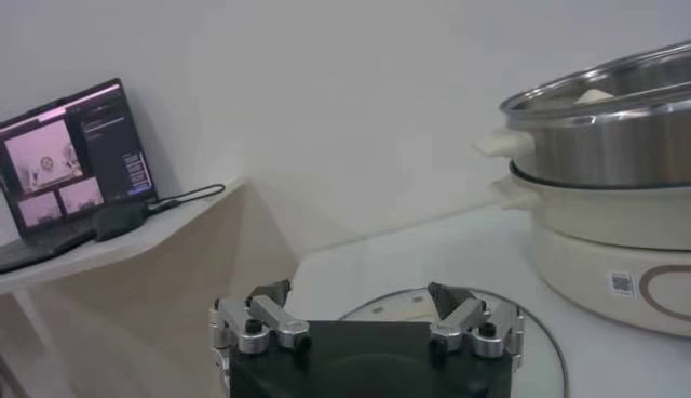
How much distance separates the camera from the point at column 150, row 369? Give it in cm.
about 90.3 cm
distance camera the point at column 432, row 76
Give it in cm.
about 64.2 cm
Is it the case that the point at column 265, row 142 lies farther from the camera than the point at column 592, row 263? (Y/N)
Y
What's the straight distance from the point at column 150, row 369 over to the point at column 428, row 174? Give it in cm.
about 84.6 cm
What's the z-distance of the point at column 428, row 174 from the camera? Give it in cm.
about 69.3 cm
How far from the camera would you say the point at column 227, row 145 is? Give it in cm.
about 72.1 cm
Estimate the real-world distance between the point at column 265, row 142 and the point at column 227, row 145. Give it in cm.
about 8.0 cm
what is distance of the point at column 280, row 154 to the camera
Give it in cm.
about 71.4 cm
